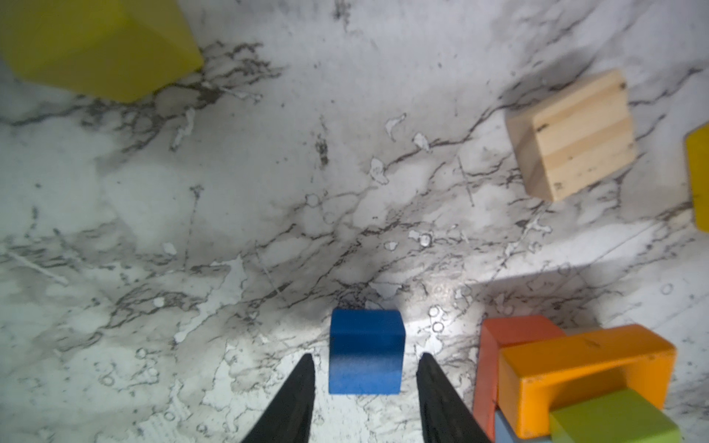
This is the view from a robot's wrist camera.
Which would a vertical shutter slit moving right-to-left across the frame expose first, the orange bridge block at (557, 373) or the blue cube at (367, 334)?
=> the orange bridge block
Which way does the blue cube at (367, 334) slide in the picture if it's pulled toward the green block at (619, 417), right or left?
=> right
